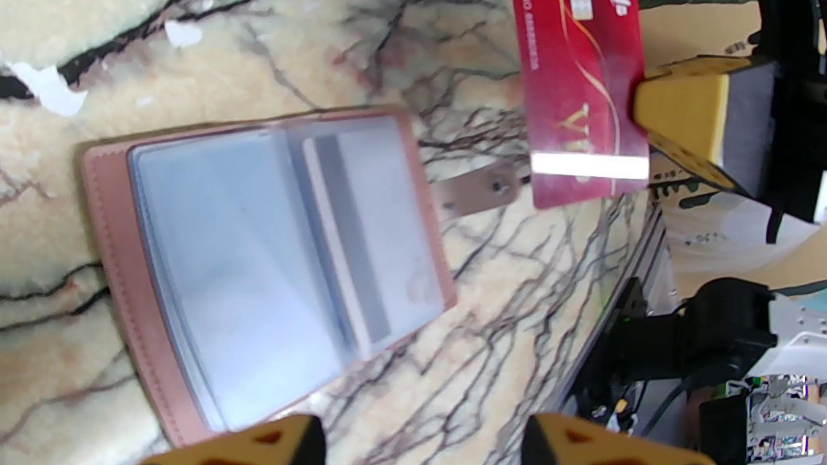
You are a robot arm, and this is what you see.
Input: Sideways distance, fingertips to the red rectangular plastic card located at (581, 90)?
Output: right 6.7 centimetres
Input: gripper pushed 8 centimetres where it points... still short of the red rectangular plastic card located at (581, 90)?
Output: yes
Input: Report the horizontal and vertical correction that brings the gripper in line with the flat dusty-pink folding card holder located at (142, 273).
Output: left 7.9 centimetres, then up 0.2 centimetres
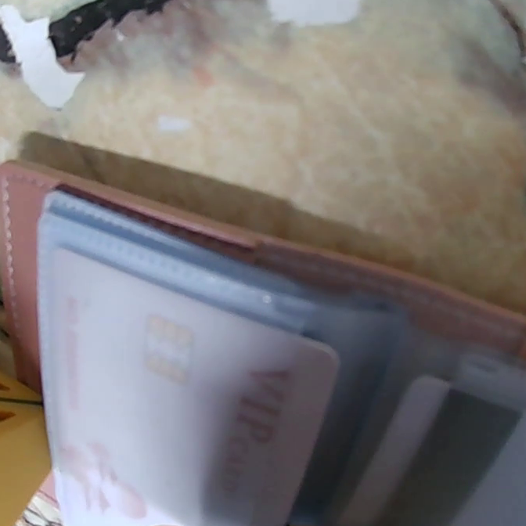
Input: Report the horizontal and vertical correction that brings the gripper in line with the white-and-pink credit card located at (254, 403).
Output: right 0.0 centimetres, then up 2.4 centimetres
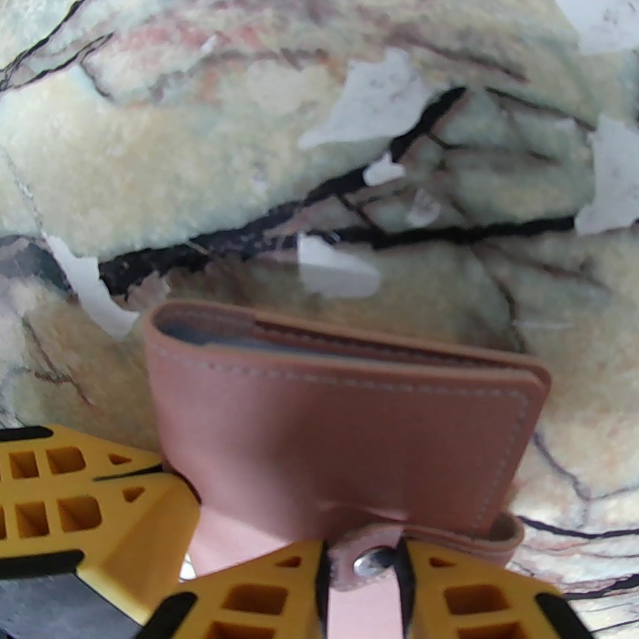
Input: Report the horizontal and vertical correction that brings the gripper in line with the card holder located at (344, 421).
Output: left 0.7 centimetres, then up 3.1 centimetres
